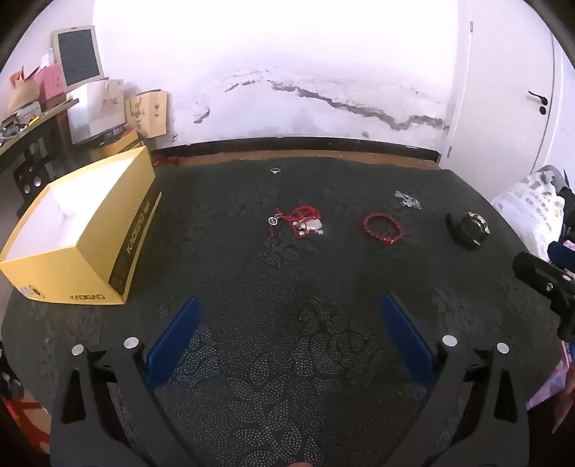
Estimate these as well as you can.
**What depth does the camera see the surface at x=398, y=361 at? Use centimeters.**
17 cm

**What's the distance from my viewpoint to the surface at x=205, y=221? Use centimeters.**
32 cm

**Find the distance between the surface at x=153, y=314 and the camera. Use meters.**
0.21 m

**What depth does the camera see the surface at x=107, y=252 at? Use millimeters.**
185 mm

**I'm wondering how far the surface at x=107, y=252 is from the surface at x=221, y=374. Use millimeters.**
179 mm

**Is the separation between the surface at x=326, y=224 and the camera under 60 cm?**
yes

